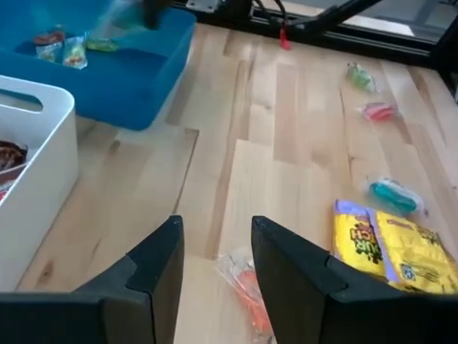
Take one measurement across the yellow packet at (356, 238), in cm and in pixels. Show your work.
Real size ≈ 3.6 cm
Edges: (334, 238), (375, 238)
Size in the image = 375 - 334 = 41 px
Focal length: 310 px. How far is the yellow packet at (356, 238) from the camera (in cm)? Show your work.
Depth = focal length × real size / size in the image = 310 × 3.6 / 41 = 27.2 cm
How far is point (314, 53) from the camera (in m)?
0.521
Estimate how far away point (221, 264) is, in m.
0.257
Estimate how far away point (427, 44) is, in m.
0.535
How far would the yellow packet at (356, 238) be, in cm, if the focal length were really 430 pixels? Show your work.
Depth = focal length × real size / size in the image = 430 × 3.6 / 41 = 37.8 cm
